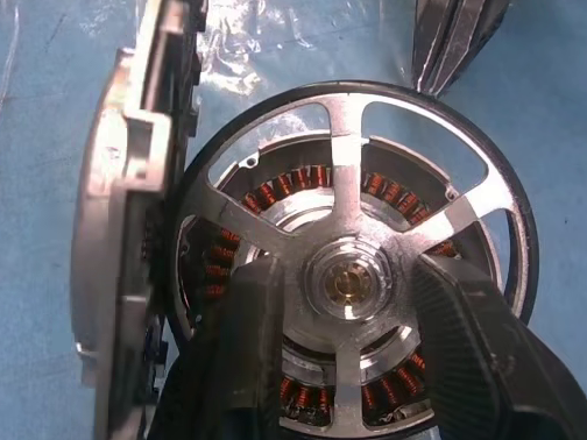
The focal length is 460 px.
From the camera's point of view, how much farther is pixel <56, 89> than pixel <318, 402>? around 0.073 m
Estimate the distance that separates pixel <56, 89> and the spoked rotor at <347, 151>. around 0.142 m
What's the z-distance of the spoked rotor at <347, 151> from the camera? around 0.106 m
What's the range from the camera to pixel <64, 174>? around 0.174 m
